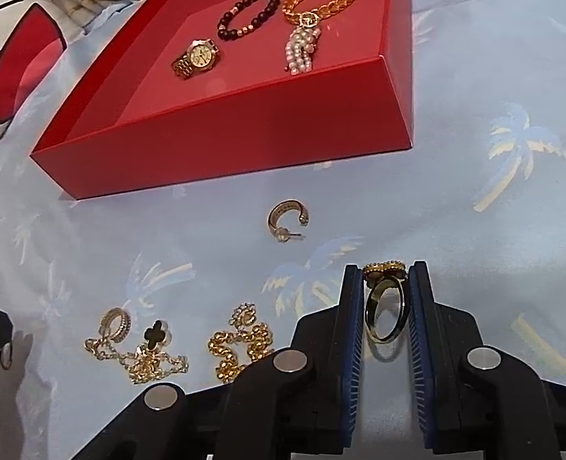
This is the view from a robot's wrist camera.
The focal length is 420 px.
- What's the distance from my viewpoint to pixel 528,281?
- Roughly 11.9 cm.
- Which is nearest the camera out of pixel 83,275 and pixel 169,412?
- That would be pixel 169,412.
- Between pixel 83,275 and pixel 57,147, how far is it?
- Looks like 7.6 cm.
